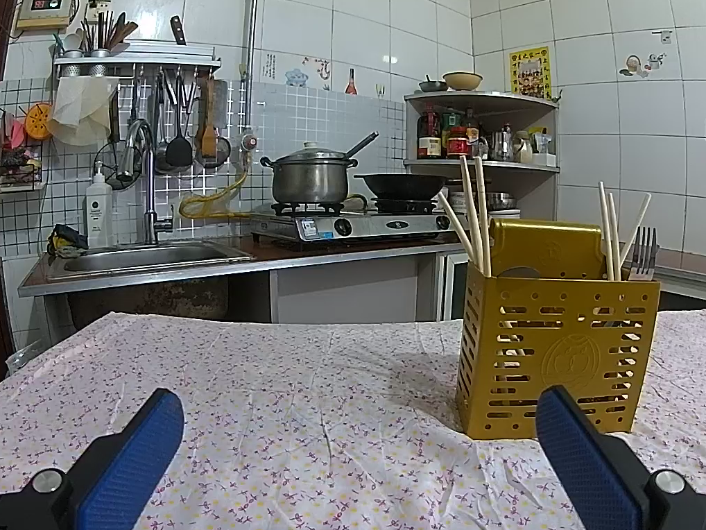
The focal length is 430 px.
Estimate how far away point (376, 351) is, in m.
0.48
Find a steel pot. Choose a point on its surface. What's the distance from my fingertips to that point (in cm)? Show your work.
Where the fingertips would meet: pixel (355, 385), depth ≈ 13.1 cm
Steel pot: pixel (313, 175), depth ≈ 130.4 cm
Ahead = object depth - fingertip depth = 130.4 - 13.1 = 117.3 cm
Right of the fingertips ≈ -13.5 cm
Down from the fingertips ≈ -33.7 cm
Distance = √(ahead² + right² + down²) = √(117.3² + (-13.5)² + (-33.7)²) = 122.8 cm
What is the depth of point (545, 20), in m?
1.80
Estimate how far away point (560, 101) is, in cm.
183.4
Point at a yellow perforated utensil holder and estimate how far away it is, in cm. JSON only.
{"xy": [544, 322], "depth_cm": 29.0}
